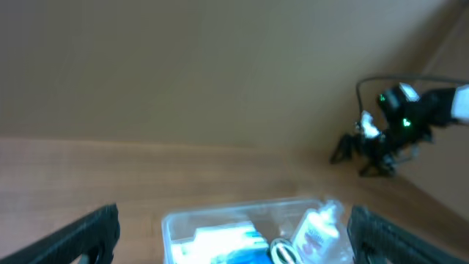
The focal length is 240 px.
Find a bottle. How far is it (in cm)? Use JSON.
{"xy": [316, 235], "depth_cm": 40.7}
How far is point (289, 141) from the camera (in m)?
0.872
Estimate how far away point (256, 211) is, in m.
0.426
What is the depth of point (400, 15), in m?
0.742
